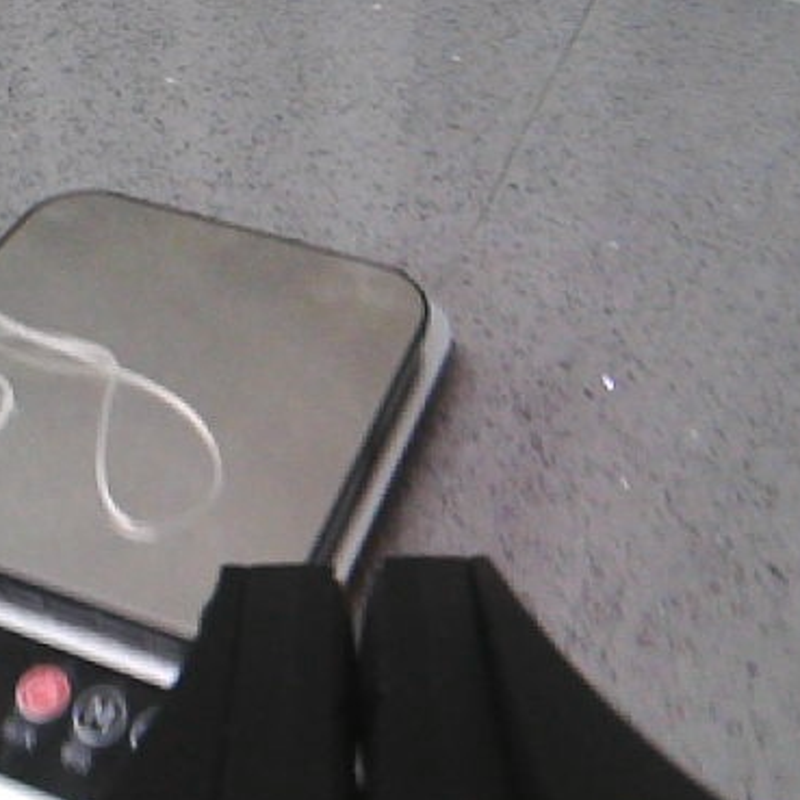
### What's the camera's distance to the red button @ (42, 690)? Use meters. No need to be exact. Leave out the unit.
0.25

